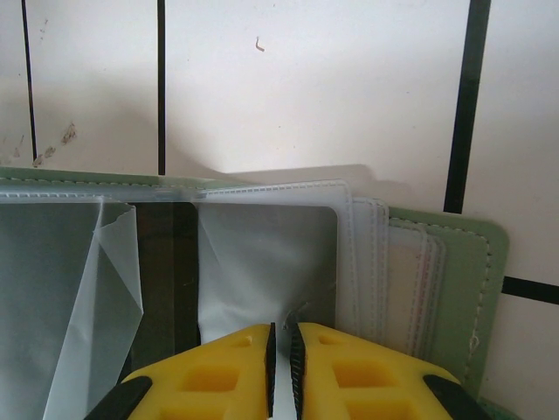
How far is the surface at x=520, y=300 located from the surface at x=162, y=20 in inches? Roughly is fine. Leave out the unit. Answer: 5
From this vantage point, how far off is the surface at x=160, y=301 in inches? Roughly is fine. Leave out the unit. Answer: 4
Order the surface at x=152, y=228 and the surface at x=90, y=32 by distance to the camera: which is closest? Answer: surface at x=152, y=228
Distance of the surface at x=520, y=300 from the lens in inches? Roughly is fine. Leave out the unit. Answer: 3
Estimate the true distance between the surface at x=152, y=228 and the surface at x=90, y=32. (in inches) Roughly is fine. Leave out the unit. Answer: 4
How far back from the lens is the surface at x=404, y=263 in inches? Roughly is fine. Leave out the unit. Answer: 3
Say the depth of the surface at x=455, y=114. (in inches) Roughly is fine. Leave out the unit. Answer: 3
how far away is the surface at x=162, y=20 from the camera in this shot
(in inches) Roughly is fine. Leave out the unit. Answer: 5
